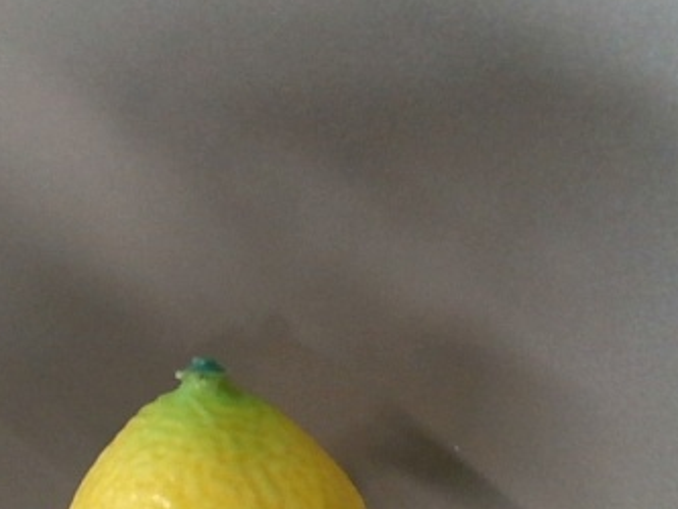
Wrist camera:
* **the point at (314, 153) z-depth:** 0.175 m.
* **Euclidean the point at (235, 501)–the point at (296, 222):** 0.074 m.
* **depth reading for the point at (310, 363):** 0.184 m.
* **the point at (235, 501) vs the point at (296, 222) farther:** The point at (296, 222).
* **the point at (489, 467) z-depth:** 0.176 m.
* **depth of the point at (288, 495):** 0.125 m.
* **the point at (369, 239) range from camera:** 0.175 m.
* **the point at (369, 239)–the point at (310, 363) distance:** 0.033 m.
